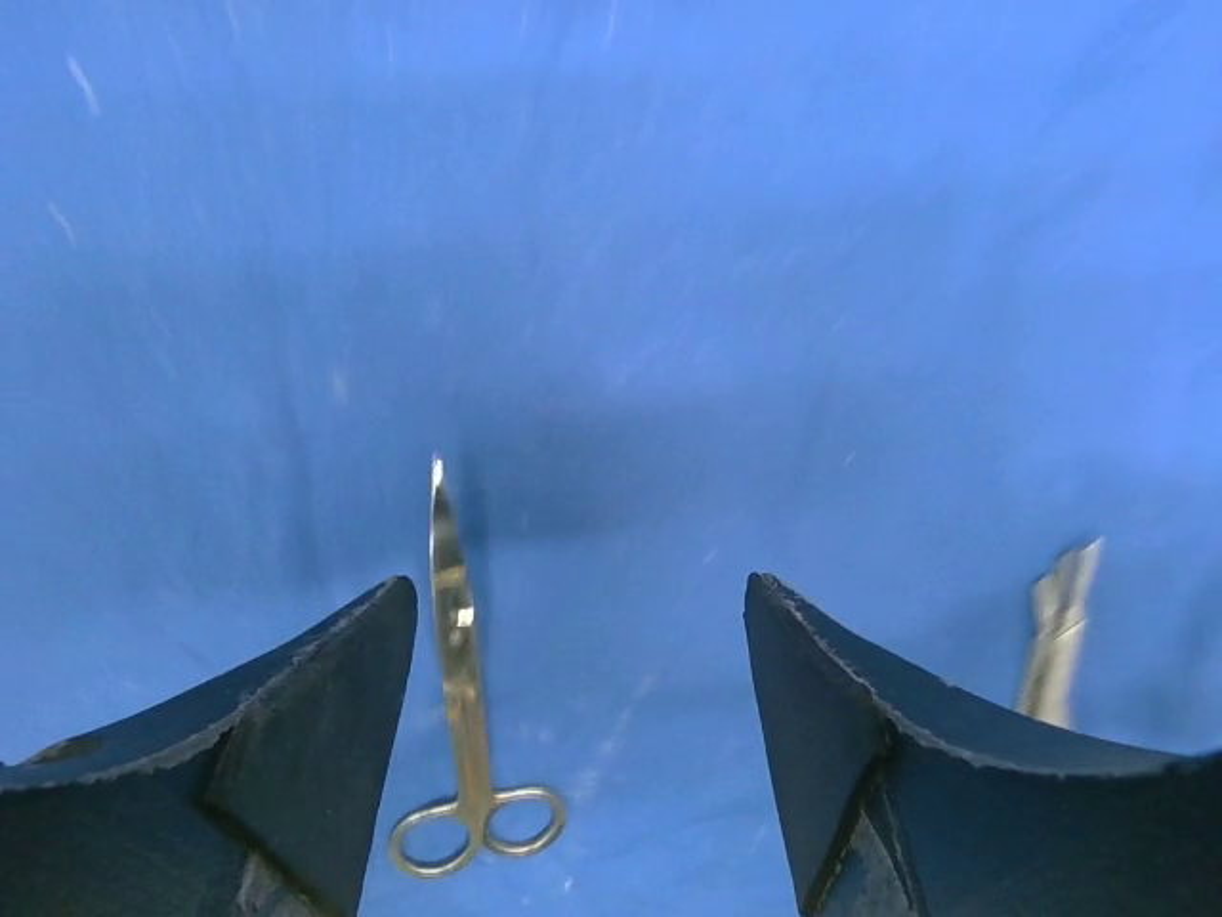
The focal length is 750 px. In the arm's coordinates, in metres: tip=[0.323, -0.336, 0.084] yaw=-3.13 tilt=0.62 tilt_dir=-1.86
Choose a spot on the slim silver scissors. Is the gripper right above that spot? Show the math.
Slim silver scissors: pixel (478, 801)
Spot straight below the gripper: (545, 499)
Error right in the picture ≈ -0.023 m
Error up in the picture ≈ -0.095 m
Picture right, in the arm's axes = (cos(yaw), sin(yaw)) = (cos(-3.13), sin(-3.13)) = (-1.000, -0.012)
Picture up, in the arm's axes = (-sin(yaw), cos(yaw)) = (0.012, -1.000)
Move = error right × picture right + error up × picture up = -0.023 × (-1.000, -0.012) + (-0.095) × (0.012, -1.000) = (0.022, 0.095) m
Target = tip + move = (0.323, -0.336) + (0.022, 0.095) = (0.345, -0.241) m
Distance to move = √(0.022² + 0.095²) = 0.098 m
Lined up (within 0.02 m)? 0.098 ≥ 0.02, so no
